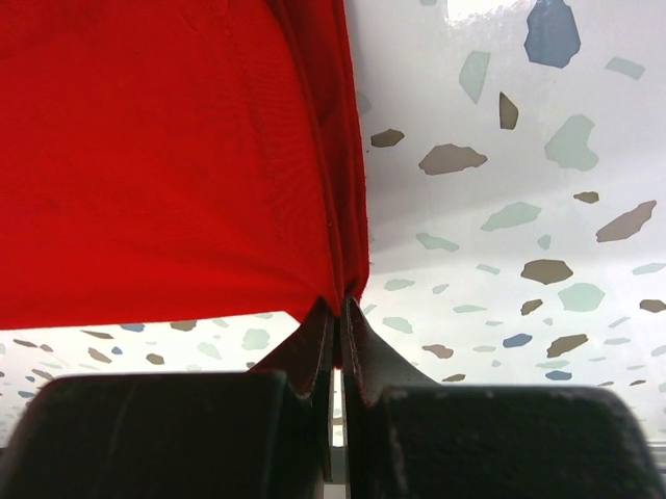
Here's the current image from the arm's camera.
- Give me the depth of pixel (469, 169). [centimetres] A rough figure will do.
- It's about 14 cm away.
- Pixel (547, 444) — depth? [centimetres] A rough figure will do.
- Around 3 cm.
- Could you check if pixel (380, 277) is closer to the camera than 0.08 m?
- No.
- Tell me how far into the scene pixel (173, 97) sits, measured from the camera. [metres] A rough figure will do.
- I'd say 0.12 m.
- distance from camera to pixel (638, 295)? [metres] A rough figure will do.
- Looks like 0.18 m.
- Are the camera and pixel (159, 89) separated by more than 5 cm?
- Yes.
